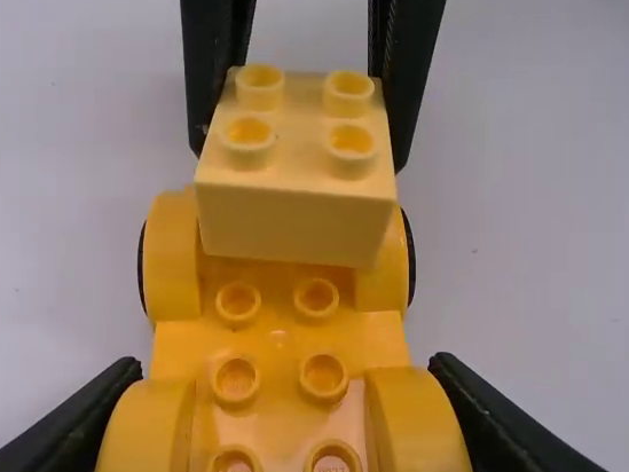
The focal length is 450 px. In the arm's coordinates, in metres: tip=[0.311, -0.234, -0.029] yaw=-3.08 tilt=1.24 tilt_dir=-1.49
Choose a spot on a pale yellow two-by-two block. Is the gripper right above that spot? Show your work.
Pale yellow two-by-two block: pixel (296, 209)
Where the gripper would land: (288, 380)
Offset right in the image: about 0.005 m
Offset up in the image: about 0.011 m
Image right, in the arm's axes = (cos(yaw), sin(yaw)) = (cos(-3.08), sin(-3.08)) = (-0.998, -0.062)
Image up, in the arm's axes = (-sin(yaw), cos(yaw)) = (0.062, -0.998)
Move = offset right * image right + offset up * image up = 0.005 * (-0.998, -0.062) + 0.011 * (0.062, -0.998) = (-0.004, -0.011) m
Target = tip + move = (0.311, -0.234) + (-0.004, -0.011) = (0.307, -0.245) m
Distance to move = sqrt((-0.004)^2 + (-0.011)^2) = 0.012 m
Lined up (within 0.02 m)? 0.012 < 0.02, so yes
